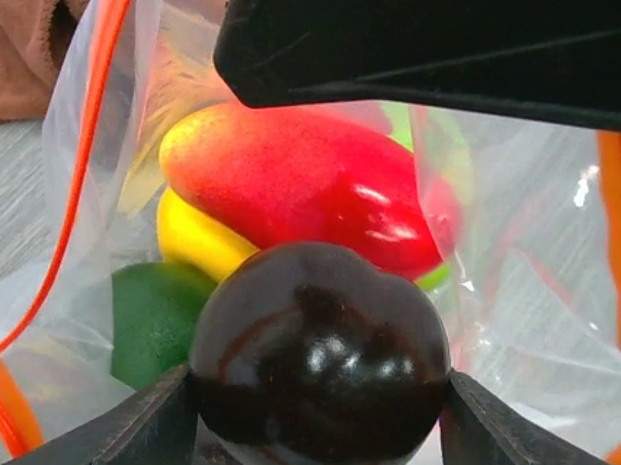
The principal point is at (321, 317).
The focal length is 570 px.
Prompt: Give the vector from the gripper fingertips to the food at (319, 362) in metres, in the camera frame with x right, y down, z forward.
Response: (0.002, -0.008, -0.031)

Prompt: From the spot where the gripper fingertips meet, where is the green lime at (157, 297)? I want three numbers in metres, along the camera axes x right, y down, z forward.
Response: (-0.063, -0.025, 0.077)

